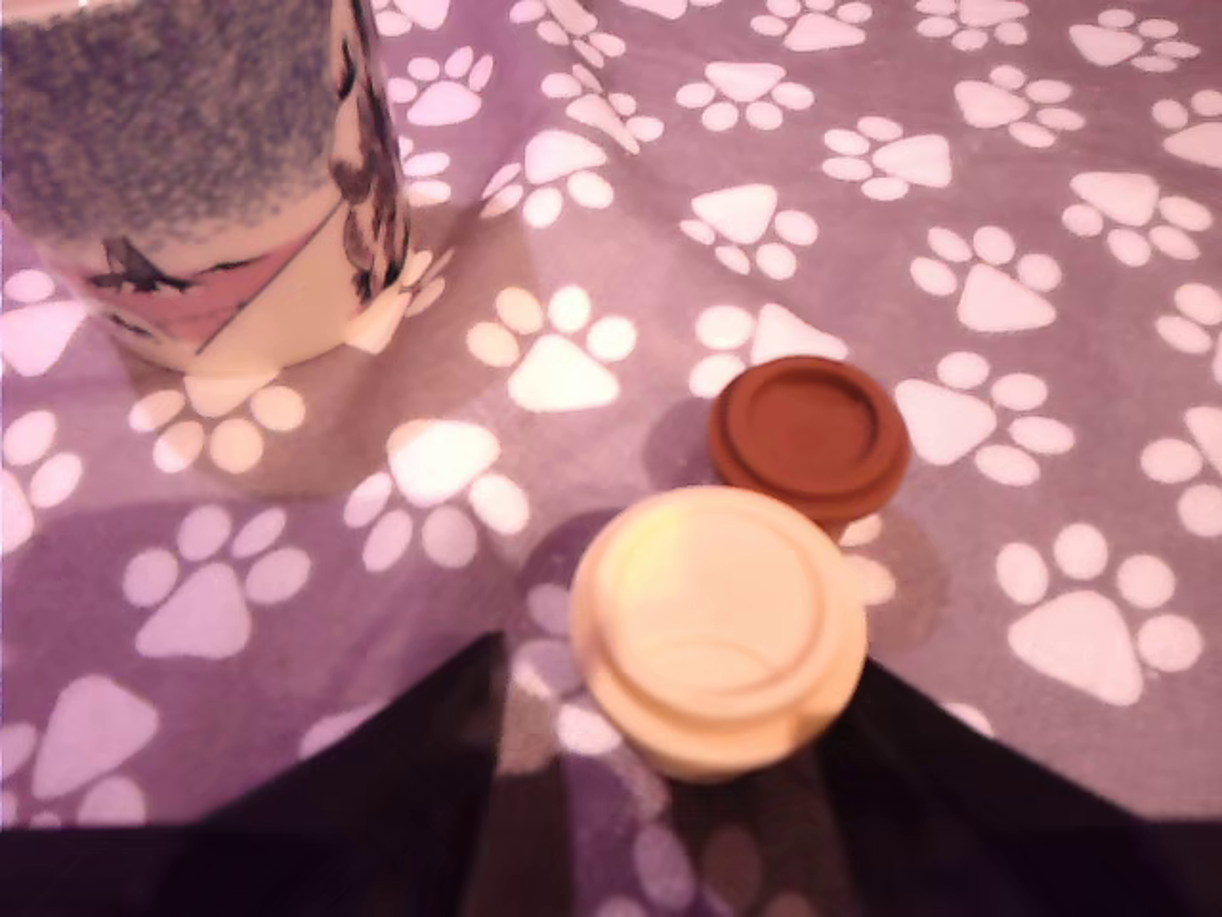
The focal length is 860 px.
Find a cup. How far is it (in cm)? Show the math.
Position in the image: (718, 612)
Opposite edges: (637, 504), (798, 746)
Size in pixels = √((798 - 637)² + (746 - 504)²) = 291 px
True size ≈ 3.5 cm
Depth = focal length · true size / size in pixels = 860 · 3.5 / 291 = 10.3 cm
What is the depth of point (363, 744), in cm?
9.3
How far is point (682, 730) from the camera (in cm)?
9.9
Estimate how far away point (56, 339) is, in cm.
18.6
